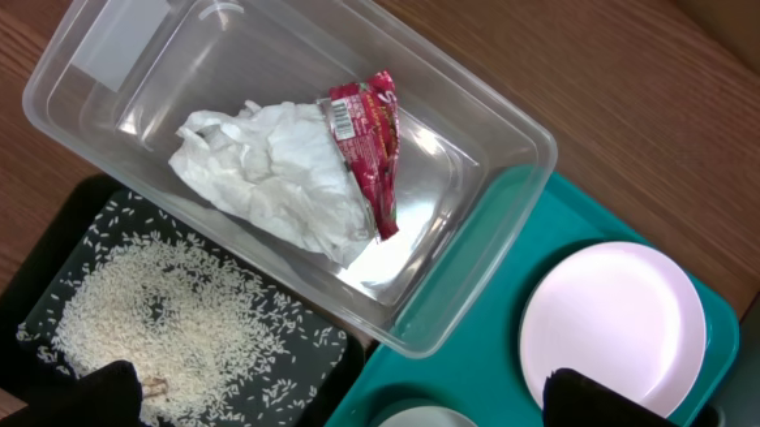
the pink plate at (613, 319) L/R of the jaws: right
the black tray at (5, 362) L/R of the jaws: left
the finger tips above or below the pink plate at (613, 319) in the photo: below
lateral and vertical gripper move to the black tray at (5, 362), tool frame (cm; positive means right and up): -28.7, -18.1
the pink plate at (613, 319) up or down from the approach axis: down
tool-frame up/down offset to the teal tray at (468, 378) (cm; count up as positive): -22.6
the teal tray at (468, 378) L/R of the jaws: right
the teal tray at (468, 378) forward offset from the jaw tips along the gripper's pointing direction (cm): 23.1
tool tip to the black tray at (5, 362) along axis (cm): 20.0
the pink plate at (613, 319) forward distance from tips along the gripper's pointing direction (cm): 26.2
